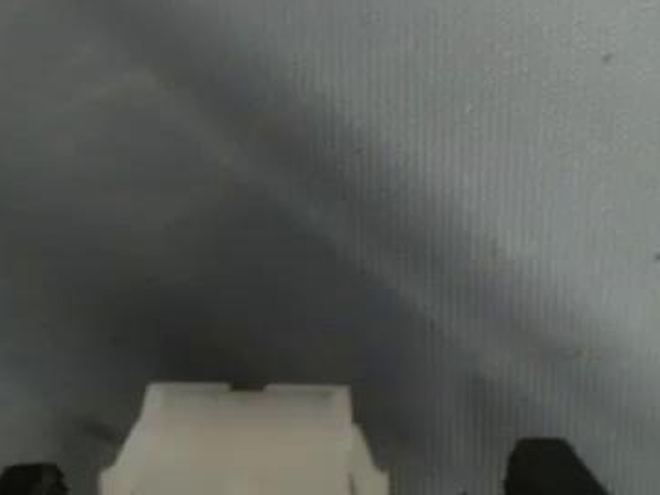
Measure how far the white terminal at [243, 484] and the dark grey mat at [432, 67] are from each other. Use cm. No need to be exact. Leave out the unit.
5
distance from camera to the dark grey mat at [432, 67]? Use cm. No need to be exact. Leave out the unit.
12
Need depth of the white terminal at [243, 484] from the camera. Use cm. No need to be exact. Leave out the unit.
12
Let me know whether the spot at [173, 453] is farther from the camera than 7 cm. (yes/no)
Yes
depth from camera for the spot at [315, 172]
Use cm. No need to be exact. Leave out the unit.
13
